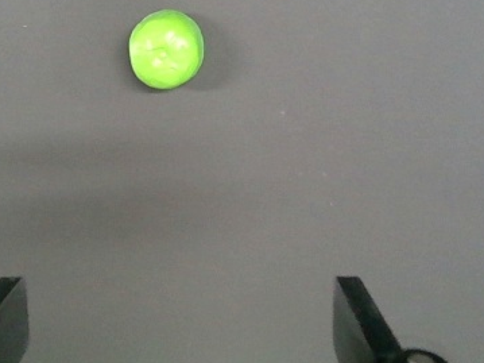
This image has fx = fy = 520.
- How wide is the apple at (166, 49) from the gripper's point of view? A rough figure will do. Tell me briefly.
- Side to side, the width of the apple at (166, 49) is about 3 inches.
